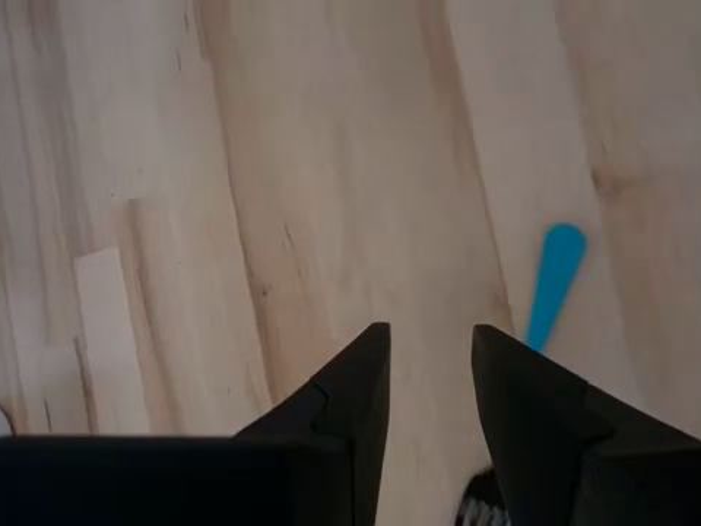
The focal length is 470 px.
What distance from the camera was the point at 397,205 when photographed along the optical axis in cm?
23.9

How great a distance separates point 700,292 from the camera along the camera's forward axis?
18.4cm

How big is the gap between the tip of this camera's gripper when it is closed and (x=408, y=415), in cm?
14.2

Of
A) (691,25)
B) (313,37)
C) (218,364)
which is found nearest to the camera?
(691,25)

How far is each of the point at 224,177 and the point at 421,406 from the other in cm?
17.0

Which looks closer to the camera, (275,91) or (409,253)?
(409,253)

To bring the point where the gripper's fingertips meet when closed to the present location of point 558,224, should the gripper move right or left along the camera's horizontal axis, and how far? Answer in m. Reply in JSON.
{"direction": "right", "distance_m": 0.074}

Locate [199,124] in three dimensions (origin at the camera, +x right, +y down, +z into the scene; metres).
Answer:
(-0.089, -0.082, 0.289)

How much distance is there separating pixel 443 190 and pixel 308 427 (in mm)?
185

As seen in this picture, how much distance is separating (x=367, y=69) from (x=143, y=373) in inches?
8.94

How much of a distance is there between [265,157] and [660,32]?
0.201m

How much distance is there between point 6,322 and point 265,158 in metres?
0.240

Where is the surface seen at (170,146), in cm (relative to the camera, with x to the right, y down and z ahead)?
(-10.9, -7.0, 29.8)

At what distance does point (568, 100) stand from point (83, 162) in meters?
0.299

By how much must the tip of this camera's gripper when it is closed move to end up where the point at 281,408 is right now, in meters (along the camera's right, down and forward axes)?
(-0.030, 0.000, -0.041)

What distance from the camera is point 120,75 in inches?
12.36

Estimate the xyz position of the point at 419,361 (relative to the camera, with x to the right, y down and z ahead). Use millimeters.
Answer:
(35, 49, 235)

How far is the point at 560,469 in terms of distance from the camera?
6.0 centimetres

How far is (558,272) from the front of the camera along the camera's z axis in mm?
207

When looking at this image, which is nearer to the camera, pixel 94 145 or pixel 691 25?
pixel 691 25

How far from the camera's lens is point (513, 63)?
21.5cm

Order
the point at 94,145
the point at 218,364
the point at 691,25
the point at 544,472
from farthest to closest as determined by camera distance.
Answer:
the point at 94,145 → the point at 218,364 → the point at 691,25 → the point at 544,472

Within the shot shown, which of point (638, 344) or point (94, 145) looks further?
point (94, 145)

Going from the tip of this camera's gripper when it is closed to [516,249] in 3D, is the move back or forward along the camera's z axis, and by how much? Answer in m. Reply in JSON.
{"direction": "forward", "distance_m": 0.107}

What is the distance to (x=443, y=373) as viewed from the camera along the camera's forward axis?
0.230m

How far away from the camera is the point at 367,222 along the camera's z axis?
246mm

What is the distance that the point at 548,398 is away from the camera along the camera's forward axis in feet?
0.218
